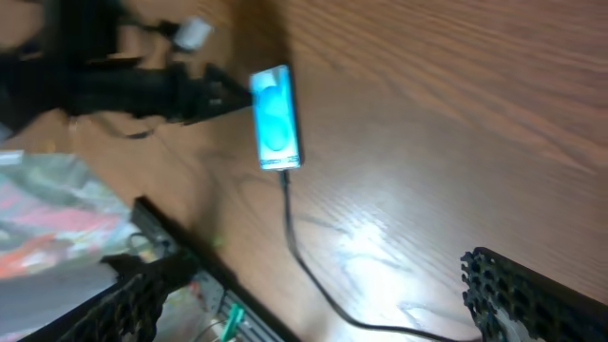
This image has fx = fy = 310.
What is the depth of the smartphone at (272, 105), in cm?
43.7
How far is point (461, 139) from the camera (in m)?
0.323
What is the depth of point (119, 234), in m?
1.124
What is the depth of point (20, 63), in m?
0.258
